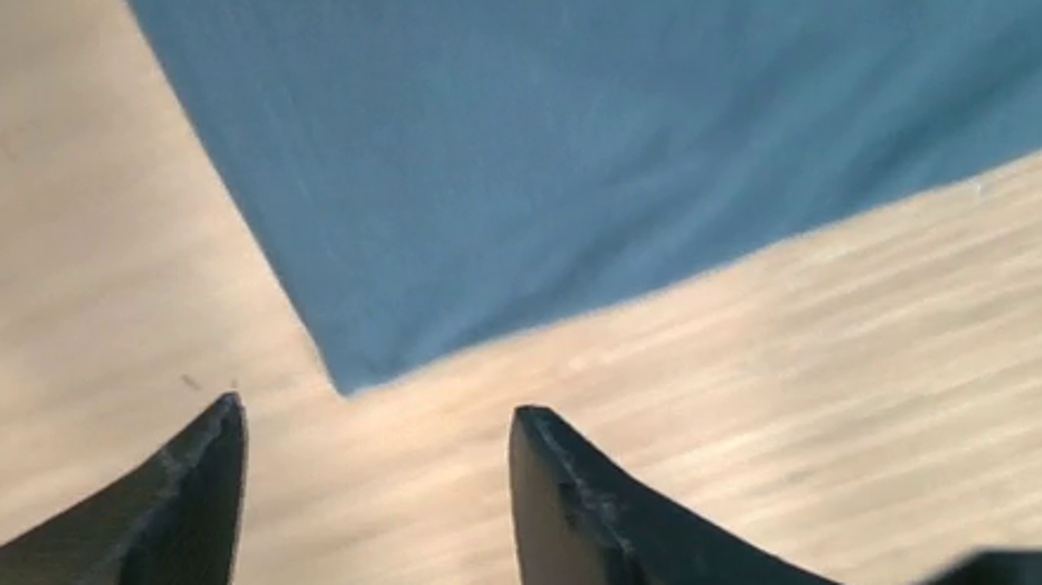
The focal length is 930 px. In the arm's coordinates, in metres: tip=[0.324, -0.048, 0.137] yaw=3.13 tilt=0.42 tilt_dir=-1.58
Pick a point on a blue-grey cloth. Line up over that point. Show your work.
Blue-grey cloth: pixel (536, 24)
Where the gripper would land: (388, 167)
Error right in the image ≈ 0.041 m
Error up in the image ≈ 0.039 m
Image right, in the arm's axes = (cos(yaw), sin(yaw)) = (cos(3.13), sin(3.13)) = (-1.000, 0.012)
Image up, in the arm's axes = (-sin(yaw), cos(yaw)) = (-0.012, -1.000)
Move = error right × image right + error up × image up = 0.041 × (-1.000, 0.012) + 0.039 × (-0.012, -1.000) = (-0.041, -0.039) m
Target = tip + move = (0.324, -0.048) + (-0.041, -0.039) = (0.283, -0.087) m
Distance to move = √((-0.041)² + (-0.039)²) = 0.057 m
Lined up already (within 0.02 m)? 0.057 ≥ 0.02, so no
